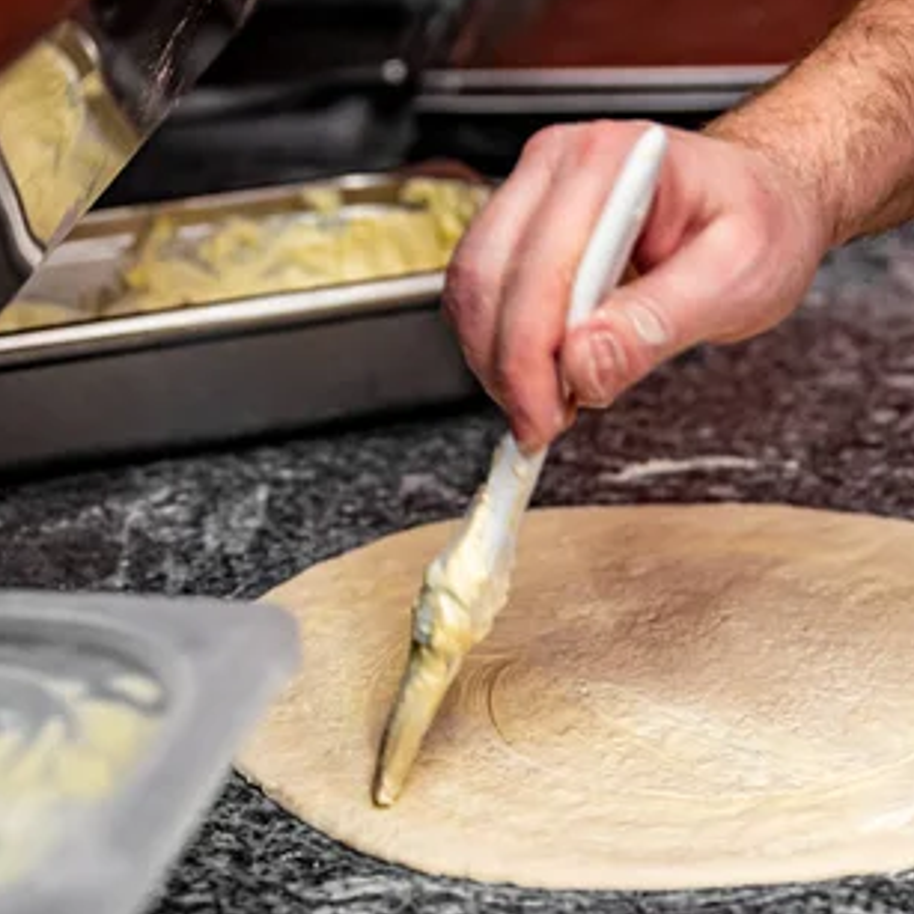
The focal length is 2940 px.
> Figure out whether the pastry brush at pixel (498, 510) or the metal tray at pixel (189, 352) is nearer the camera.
The pastry brush is in front.
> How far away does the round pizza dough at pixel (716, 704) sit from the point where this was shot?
93.8 cm.
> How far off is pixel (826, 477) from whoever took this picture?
112.1 cm or so.
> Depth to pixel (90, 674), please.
Somewhere near 73.8 cm.
